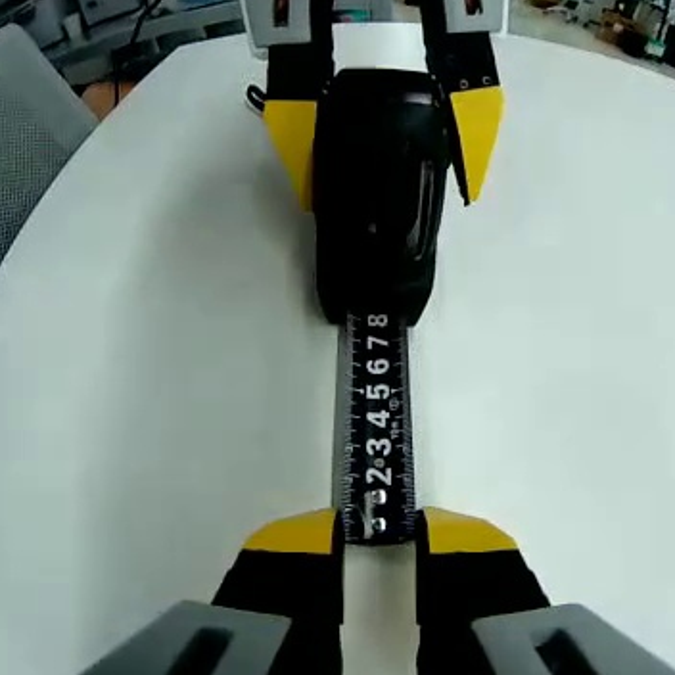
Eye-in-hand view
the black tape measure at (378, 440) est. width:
22 millimeters.
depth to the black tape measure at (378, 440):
128 millimeters.
